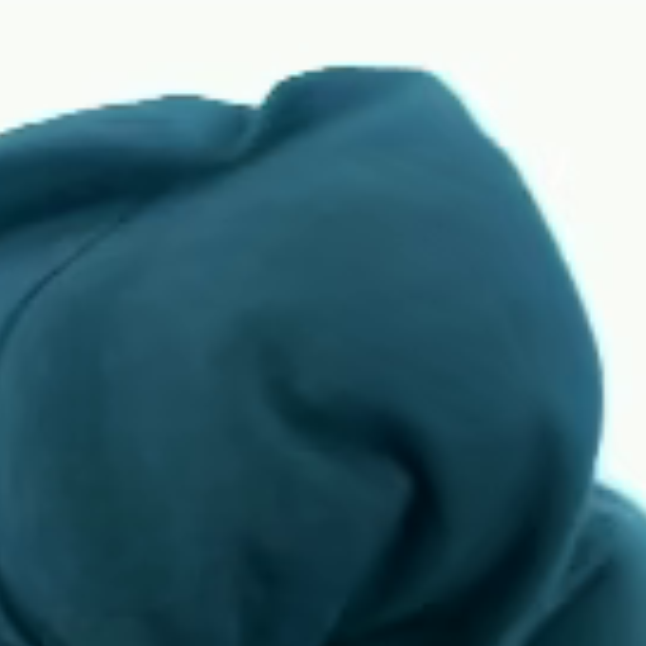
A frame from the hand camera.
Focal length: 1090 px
Of the spot at (149,16) and the spot at (634,111), which one is farther from the camera?
the spot at (149,16)
Need depth of the spot at (615,121) from the camera.
about 47.2cm
From the spot at (605,26), how far is the spot at (149,16)?
about 22.0cm
